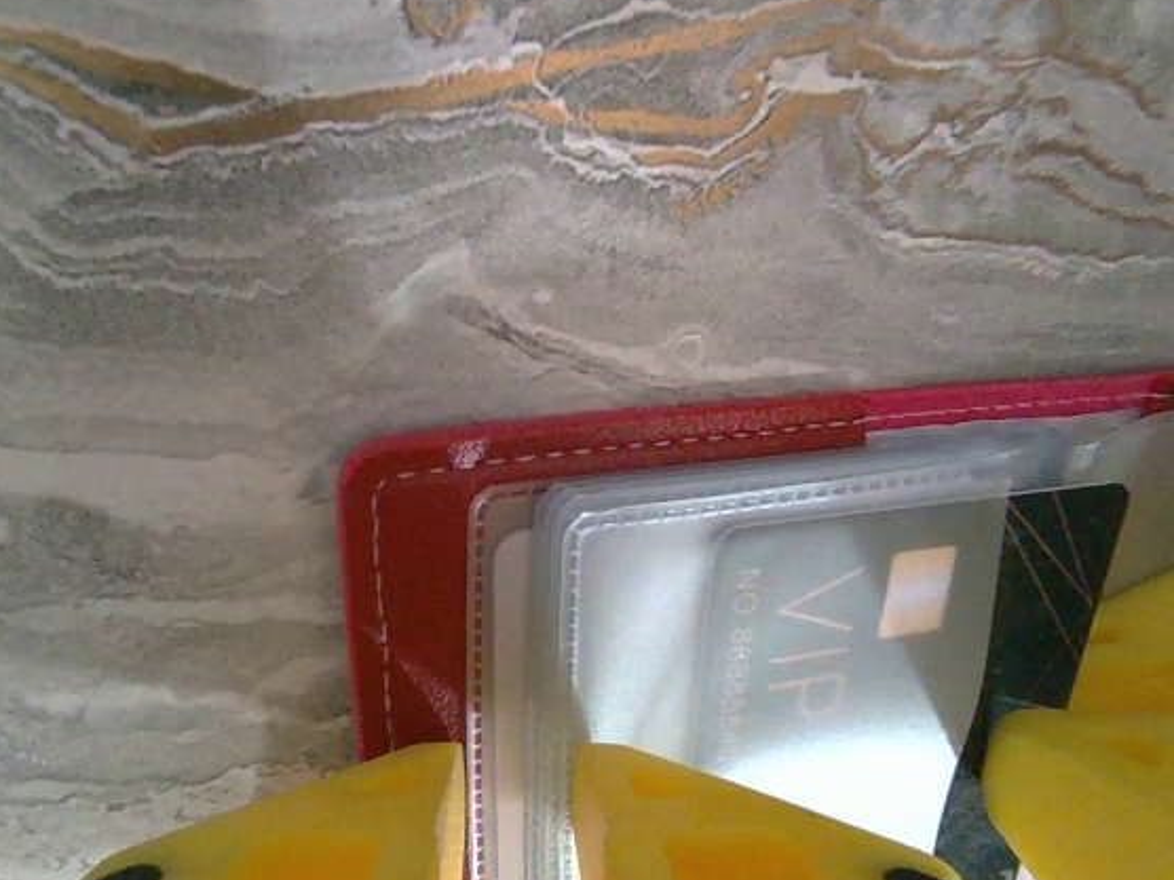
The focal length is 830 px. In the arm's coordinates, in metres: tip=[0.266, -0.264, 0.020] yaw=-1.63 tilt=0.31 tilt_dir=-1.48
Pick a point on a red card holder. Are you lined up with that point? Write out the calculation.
Red card holder: at (404, 602)
Going straight down, the gripper lands at: (515, 775)
Offset right in the picture ≈ -0.011 m
Offset up in the picture ≈ 0.024 m
Picture right, in the arm's axes = (cos(yaw), sin(yaw)) = (cos(-1.63), sin(-1.63)) = (-0.059, -0.998)
Picture up, in the arm's axes = (-sin(yaw), cos(yaw)) = (0.998, -0.059)
Move = offset right * picture right + offset up * picture up = -0.011 * (-0.059, -0.998) + 0.024 * (0.998, -0.059) = (0.025, 0.010) m
Target = tip + move = (0.266, -0.264) + (0.025, 0.010) = (0.291, -0.254) m
Length of the move = sqrt(0.025^2 + 0.010^2) = 0.027 m
Lined up (within 0.02 m)? 0.027 >= 0.02, so no
